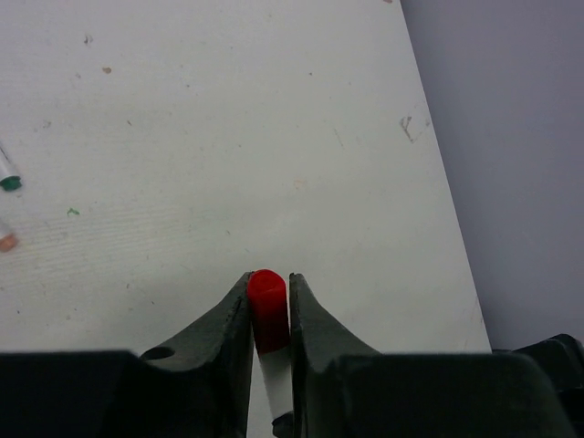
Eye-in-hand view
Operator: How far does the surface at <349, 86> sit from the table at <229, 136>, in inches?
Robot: About 9.0 in apart.
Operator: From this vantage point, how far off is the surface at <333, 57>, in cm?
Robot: Maybe 49.6 cm.
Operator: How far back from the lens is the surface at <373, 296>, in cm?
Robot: Around 45.8 cm.
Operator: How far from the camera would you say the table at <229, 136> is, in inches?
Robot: Estimated at 14.3 in.
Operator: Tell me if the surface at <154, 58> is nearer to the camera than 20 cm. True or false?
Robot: False
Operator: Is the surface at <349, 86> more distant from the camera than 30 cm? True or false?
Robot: True
